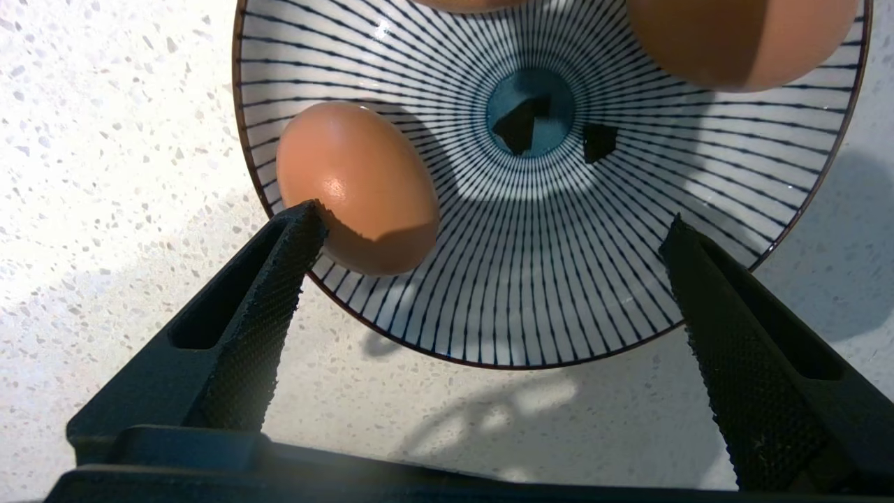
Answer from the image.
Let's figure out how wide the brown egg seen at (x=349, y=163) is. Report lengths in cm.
I'd put it at 3.4 cm.
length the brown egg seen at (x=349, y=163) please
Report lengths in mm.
Somewhere around 57 mm.
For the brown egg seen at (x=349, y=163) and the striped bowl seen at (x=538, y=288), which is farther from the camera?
That's the striped bowl.
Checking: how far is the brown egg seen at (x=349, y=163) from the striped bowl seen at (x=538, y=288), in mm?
They're about 93 mm apart.
